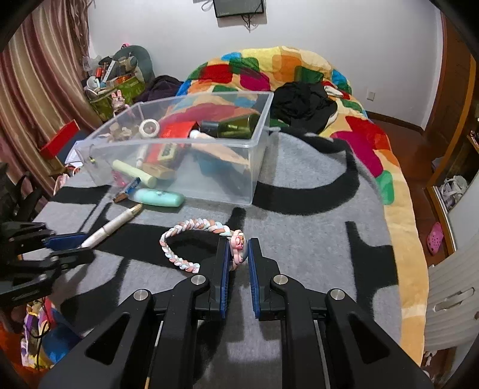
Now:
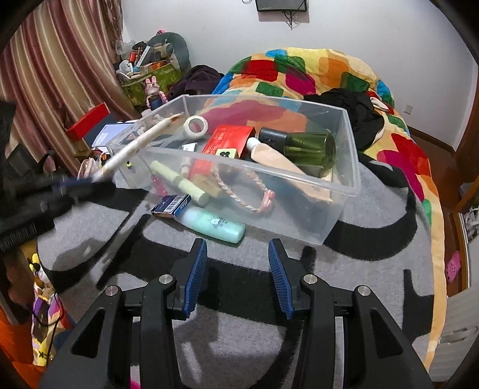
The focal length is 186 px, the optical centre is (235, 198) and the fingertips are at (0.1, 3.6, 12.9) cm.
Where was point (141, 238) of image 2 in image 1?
[104, 221]
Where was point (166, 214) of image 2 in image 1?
[121, 196]
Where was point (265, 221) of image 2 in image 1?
[200, 192]
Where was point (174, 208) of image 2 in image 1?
[127, 188]
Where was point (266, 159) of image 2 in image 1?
[202, 144]
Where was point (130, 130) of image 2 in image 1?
[93, 137]
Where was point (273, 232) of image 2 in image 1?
[206, 200]
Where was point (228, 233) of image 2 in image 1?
[168, 200]
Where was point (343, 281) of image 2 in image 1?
[275, 234]
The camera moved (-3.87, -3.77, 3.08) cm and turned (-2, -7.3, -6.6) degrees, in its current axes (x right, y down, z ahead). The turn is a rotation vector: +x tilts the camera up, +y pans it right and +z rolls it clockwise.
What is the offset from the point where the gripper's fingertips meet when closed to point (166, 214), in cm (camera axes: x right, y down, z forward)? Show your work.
Match in image 1: (121, 196)
Lens distortion: too large to triangulate
Depth by eye ~ 16.9 cm
Right of the camera ~ -6.6 cm
Down from the camera ~ 1.6 cm
Offset = (right, down, depth) - fingertips = (-6.6, 1.6, 16.9) - (0.1, 3.6, 12.9) = (-6.7, -2.0, 4.0) cm
Would closing now pinch that exact spot? no
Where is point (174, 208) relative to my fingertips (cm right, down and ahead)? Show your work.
Match in image 1: (127, 188)
Lens distortion: too large to triangulate
Depth by eye ~ 16.2 cm
Right of the camera ~ -5.5 cm
Down from the camera ~ 0.9 cm
Offset = (right, down, depth) - fingertips = (-5.5, 0.9, 16.2) - (0.1, 3.6, 12.9) = (-5.6, -2.7, 3.3) cm
Would closing now pinch that exact spot? no
